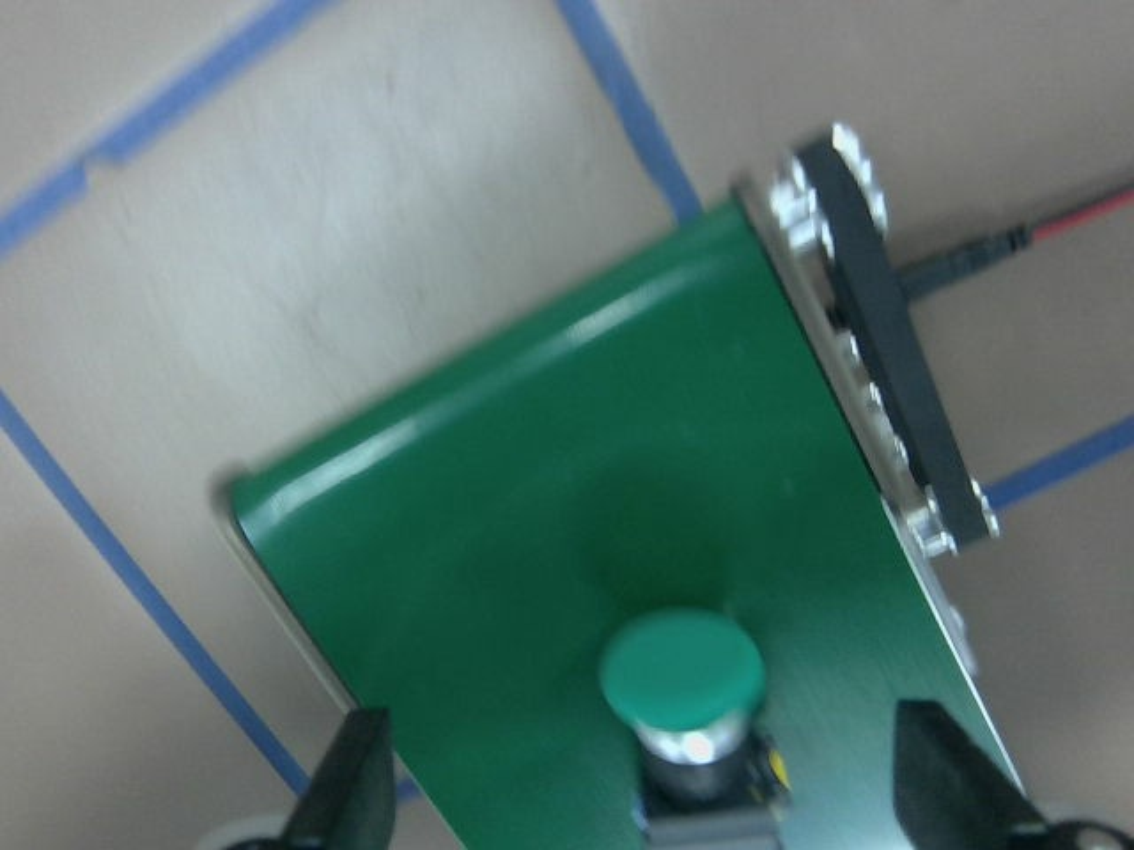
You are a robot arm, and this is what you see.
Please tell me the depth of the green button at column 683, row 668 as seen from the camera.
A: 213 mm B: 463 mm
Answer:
A: 213 mm
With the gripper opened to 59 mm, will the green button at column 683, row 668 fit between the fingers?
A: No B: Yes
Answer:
B: Yes
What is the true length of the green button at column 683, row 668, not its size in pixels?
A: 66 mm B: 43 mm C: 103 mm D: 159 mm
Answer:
B: 43 mm
